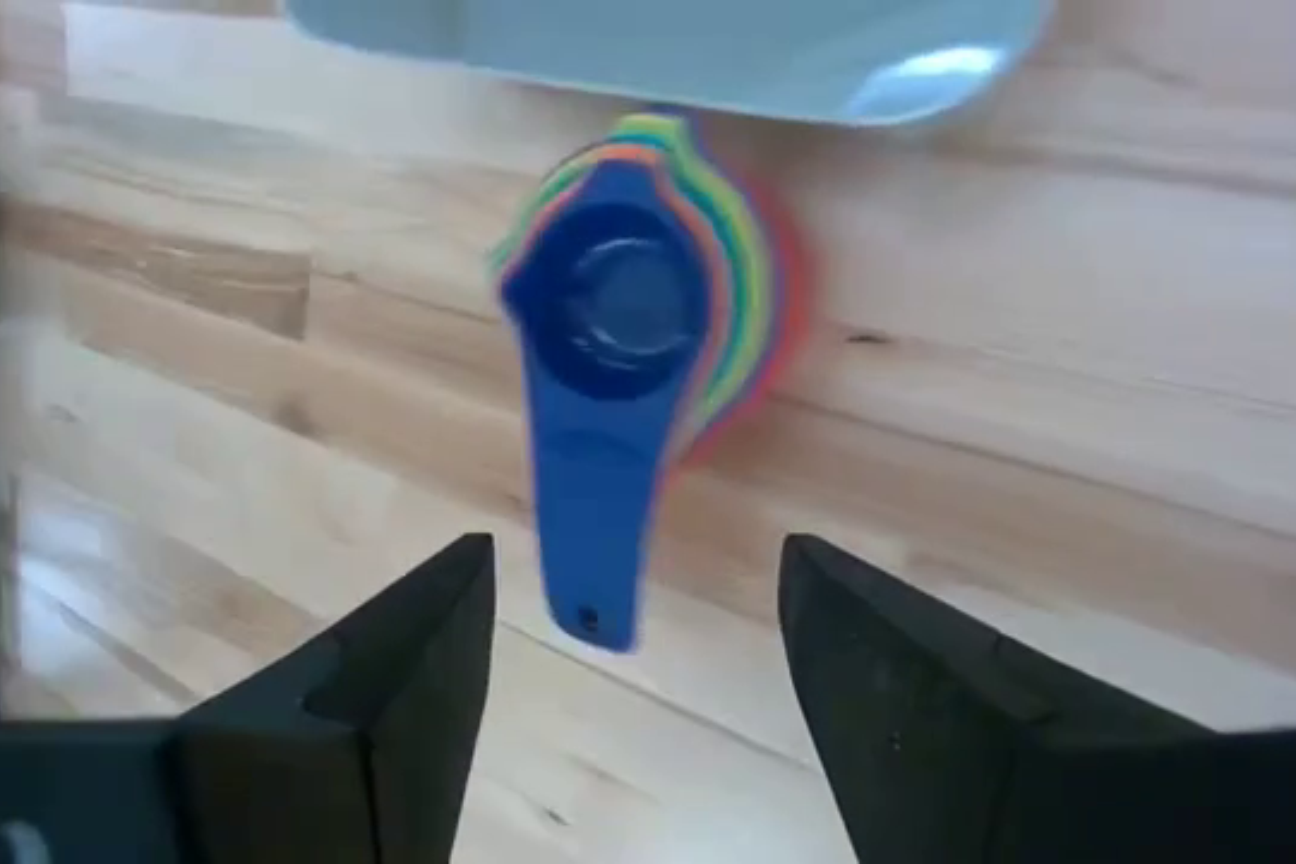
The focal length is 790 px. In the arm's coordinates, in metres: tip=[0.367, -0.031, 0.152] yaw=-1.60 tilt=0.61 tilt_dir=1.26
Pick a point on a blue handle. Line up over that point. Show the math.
Blue handle: pixel (596, 553)
Where the gripper would land: (892, 417)
Offset right in the image: about -0.058 m
Offset up in the image: about -0.033 m
Image right, in the arm's axes = (cos(yaw), sin(yaw)) = (cos(-1.60), sin(-1.60)) = (-0.029, -1.000)
Image up, in the arm's axes = (-sin(yaw), cos(yaw)) = (1.000, -0.029)
Move = offset right * image right + offset up * image up = -0.058 * (-0.029, -1.000) + (-0.033) * (1.000, -0.029) = (-0.031, 0.059) m
New position = tip + move = (0.367, -0.031) + (-0.031, 0.059) = (0.336, 0.028) m
Length of the move = sqrt((-0.031)^2 + 0.059^2) = 0.067 m
Already lined up (within 0.02 m)? 0.067 >= 0.02, so no
